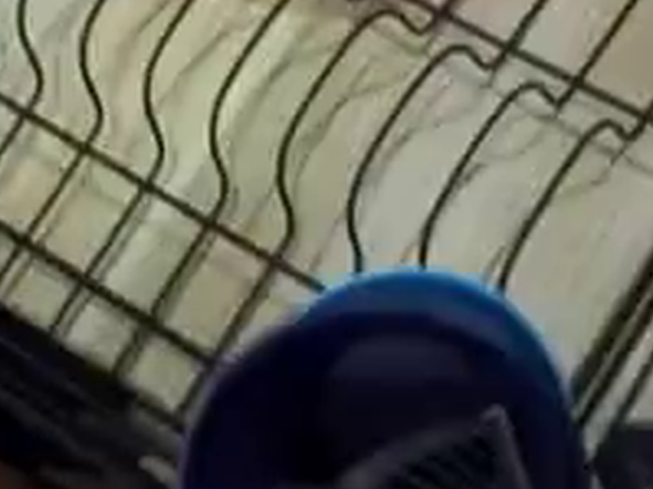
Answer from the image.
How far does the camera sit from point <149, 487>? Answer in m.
0.298 m
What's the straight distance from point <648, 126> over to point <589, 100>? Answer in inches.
0.9 in
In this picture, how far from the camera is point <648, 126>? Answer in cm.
43.3 cm
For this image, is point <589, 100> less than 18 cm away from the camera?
no
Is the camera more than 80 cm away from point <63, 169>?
no
